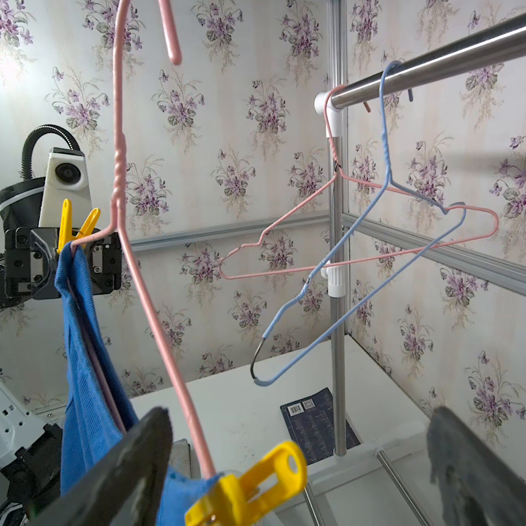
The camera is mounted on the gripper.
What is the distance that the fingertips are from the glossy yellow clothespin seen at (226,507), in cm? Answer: Right now, the glossy yellow clothespin seen at (226,507) is 3.0 centimeters from the gripper tips.
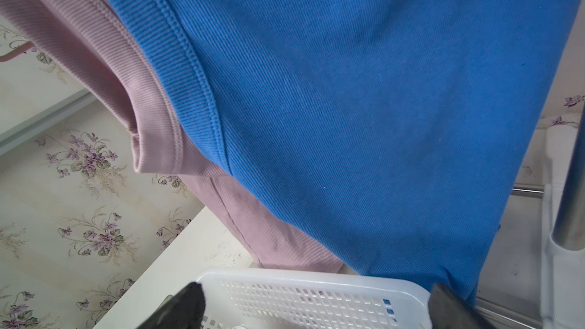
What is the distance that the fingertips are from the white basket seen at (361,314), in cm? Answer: Right now, the white basket seen at (361,314) is 18.0 centimeters from the gripper tips.
